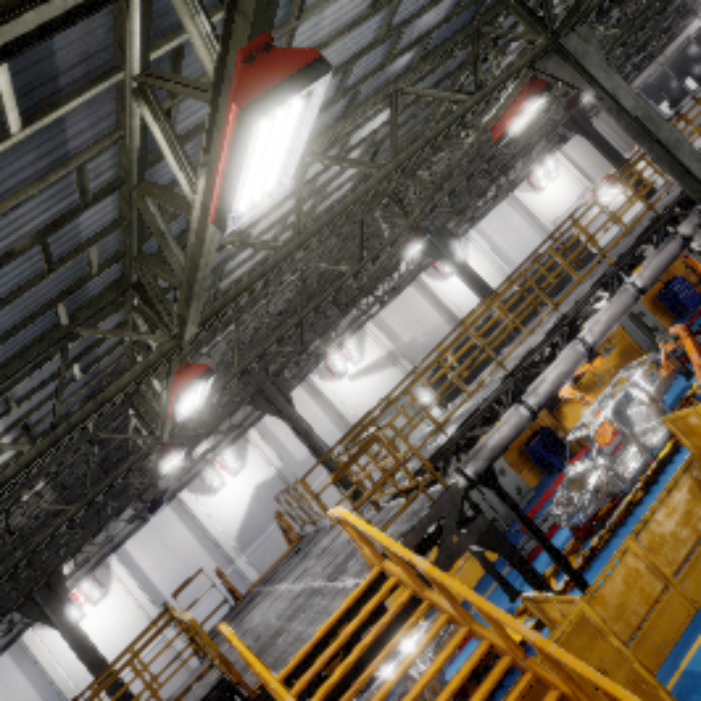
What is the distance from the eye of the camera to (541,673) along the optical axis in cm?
1015

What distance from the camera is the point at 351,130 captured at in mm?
12710

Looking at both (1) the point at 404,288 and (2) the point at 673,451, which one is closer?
(2) the point at 673,451

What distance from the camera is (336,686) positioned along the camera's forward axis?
12394mm

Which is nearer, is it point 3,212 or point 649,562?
point 3,212

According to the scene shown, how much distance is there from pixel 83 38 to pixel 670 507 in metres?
12.7

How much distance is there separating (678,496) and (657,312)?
57.5 feet

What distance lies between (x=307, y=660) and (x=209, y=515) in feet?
92.3

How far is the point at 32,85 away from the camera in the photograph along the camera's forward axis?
5.38 m

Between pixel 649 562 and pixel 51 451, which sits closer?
pixel 51 451

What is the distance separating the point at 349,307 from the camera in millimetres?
26589

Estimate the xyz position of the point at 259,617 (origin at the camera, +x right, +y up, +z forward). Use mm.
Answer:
(-1813, -5104, 18175)

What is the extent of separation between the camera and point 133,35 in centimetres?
539

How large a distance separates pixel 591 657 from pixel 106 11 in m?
10.1

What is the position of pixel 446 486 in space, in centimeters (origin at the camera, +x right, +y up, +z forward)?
(146, -192, 1340)

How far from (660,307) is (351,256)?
12.5 metres

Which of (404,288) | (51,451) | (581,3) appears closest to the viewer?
(51,451)

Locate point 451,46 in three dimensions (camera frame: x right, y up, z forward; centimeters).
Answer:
(156, 472, 1234)

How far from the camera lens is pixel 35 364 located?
10.9 metres

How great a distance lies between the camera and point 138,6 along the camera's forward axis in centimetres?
513

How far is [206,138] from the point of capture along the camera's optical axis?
218 inches

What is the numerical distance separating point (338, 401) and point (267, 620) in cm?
2525

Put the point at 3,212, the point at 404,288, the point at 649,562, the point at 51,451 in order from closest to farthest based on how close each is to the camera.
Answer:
1. the point at 3,212
2. the point at 51,451
3. the point at 649,562
4. the point at 404,288
